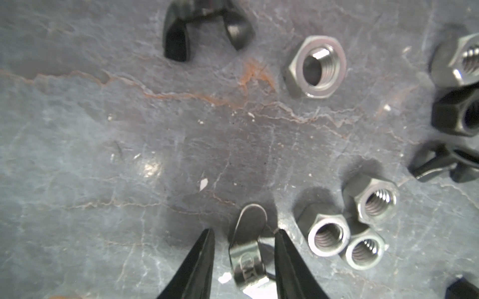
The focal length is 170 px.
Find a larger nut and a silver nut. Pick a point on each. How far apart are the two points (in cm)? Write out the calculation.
Larger nut: pixel (365, 193), depth ≈ 8.6 cm
Silver nut: pixel (315, 70), depth ≈ 8.2 cm
Gap in the image plane ≈ 6.4 cm
Depth gap = 8.6 - 8.2 = 0.4 cm
Total distance = √(gap in the image plane² + depth gap²) = √(6.4² + 0.4²) = 6.4 cm
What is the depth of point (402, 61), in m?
0.086
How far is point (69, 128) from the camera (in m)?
0.078
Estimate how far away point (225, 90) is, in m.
0.081
